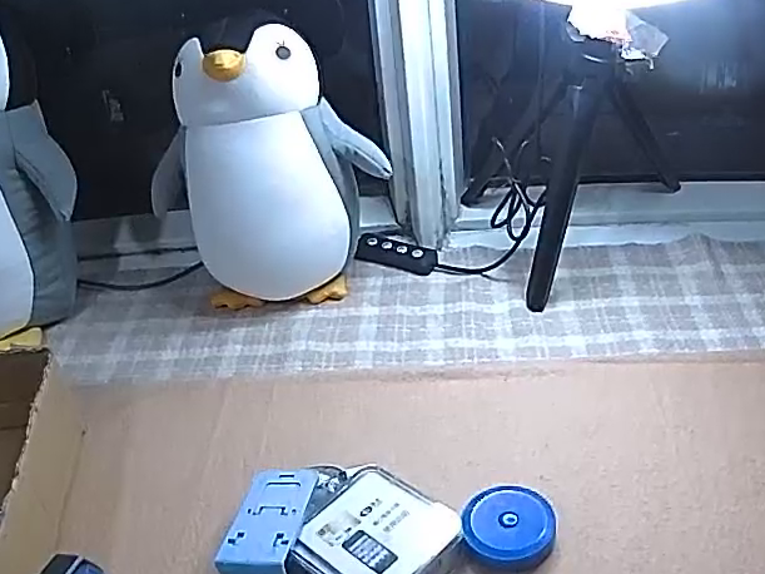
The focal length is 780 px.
In standard image coordinates, is the x value of the round blue disc greater than half the image width? yes
To move the round blue disc farther from the middle of the picture, which way would it have to go, left or right? right
